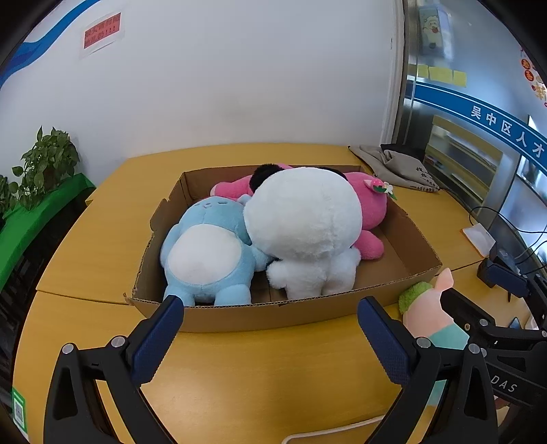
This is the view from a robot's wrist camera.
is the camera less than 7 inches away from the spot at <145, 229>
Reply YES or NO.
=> NO
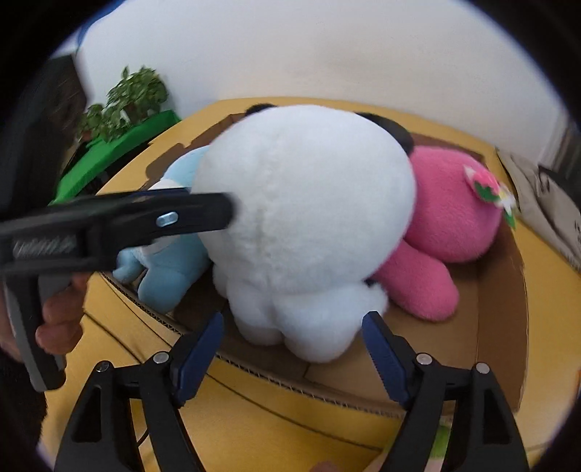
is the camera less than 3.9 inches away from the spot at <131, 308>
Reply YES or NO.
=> NO
